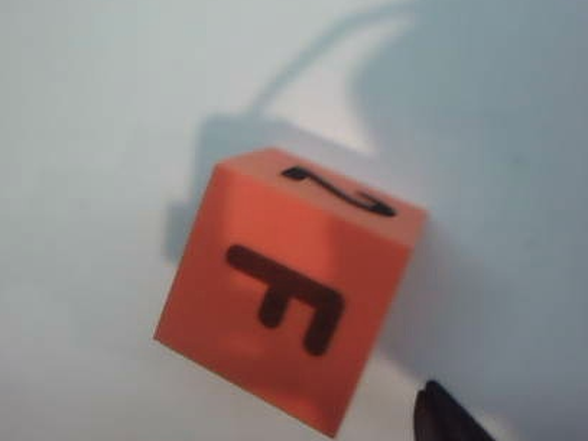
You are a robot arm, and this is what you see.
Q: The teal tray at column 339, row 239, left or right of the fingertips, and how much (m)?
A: I can't tell, because I don't see any teal tray.
Q: Tell me which way, left or right, the TCP should go for the orange-red cube at column 289, row 291.
A: Right, no doubt.
